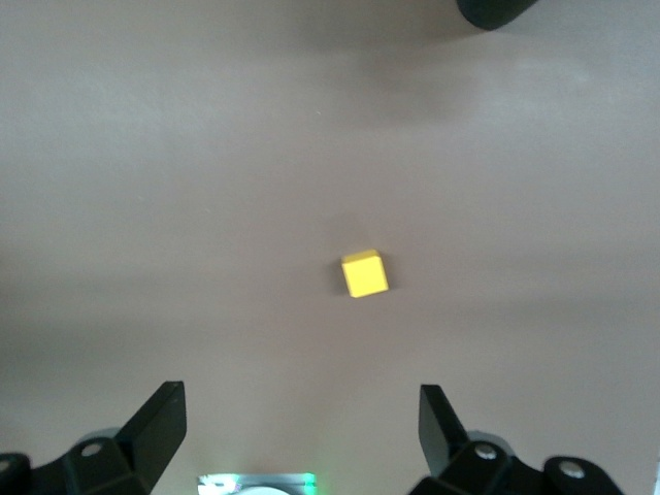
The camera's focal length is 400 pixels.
1. In which lateral direction, left or right, does the yellow block at pixel column 365, row 274 sit relative to the gripper?
right
2. How far must the end effector move forward until its tips are level with the yellow block at pixel column 365, row 274? Measure in cm. Digits only.
38.4
